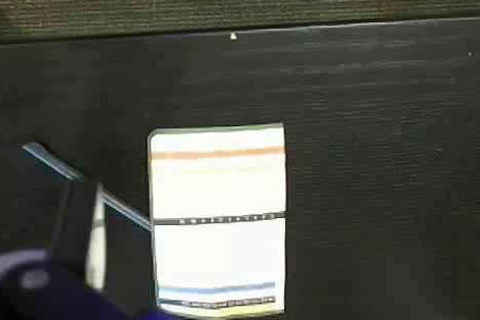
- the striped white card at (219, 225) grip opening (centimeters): 10.3
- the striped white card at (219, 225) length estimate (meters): 0.155
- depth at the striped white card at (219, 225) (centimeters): 56.9
